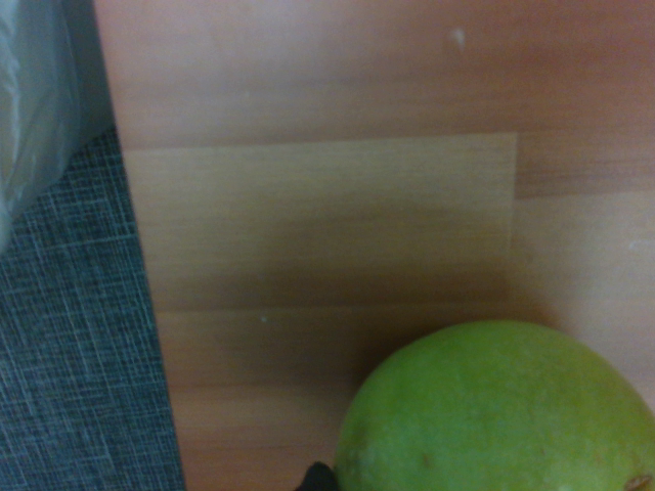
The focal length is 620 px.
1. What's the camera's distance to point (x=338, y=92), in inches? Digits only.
5.8
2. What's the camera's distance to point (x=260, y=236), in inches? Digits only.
6.4
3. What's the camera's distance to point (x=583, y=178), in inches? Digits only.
6.1
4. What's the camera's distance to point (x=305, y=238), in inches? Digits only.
6.4
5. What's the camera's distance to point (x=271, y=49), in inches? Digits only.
5.7
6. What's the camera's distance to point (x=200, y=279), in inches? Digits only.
6.6
